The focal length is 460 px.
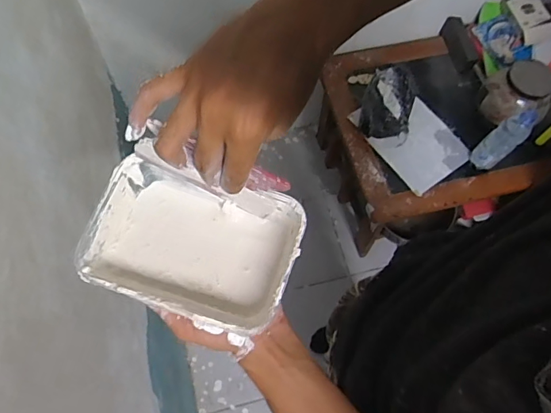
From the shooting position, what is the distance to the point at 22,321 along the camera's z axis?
17.51 inches

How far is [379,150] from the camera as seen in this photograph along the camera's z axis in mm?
1249

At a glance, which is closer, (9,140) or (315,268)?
(9,140)

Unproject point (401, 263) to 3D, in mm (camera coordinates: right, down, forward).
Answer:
(152, 68, 557)

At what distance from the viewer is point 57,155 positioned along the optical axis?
25.91 inches

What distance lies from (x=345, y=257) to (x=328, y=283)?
0.126 meters

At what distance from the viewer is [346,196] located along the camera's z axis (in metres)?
1.460

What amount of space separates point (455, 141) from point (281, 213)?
100.3cm

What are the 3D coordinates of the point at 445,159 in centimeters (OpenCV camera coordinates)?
(46.2, -12.7, 125.2)

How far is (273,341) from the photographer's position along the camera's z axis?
41.6 centimetres

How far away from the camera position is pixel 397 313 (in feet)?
1.527

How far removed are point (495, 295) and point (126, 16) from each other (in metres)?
0.996

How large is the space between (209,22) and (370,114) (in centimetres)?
46.7

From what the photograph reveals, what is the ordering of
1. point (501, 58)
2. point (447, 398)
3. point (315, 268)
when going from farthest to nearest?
point (315, 268) → point (501, 58) → point (447, 398)

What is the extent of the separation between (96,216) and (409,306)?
303mm

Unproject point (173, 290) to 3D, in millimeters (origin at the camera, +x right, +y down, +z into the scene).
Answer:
(-90, 74, 405)

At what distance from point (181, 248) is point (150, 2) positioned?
801mm

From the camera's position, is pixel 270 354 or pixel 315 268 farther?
pixel 315 268

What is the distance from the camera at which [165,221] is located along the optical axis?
430 mm

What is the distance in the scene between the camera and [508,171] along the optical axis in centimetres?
121.3

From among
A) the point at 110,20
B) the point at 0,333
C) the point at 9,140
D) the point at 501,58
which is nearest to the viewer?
the point at 0,333

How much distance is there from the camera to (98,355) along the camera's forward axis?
646 mm

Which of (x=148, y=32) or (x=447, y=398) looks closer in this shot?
(x=447, y=398)
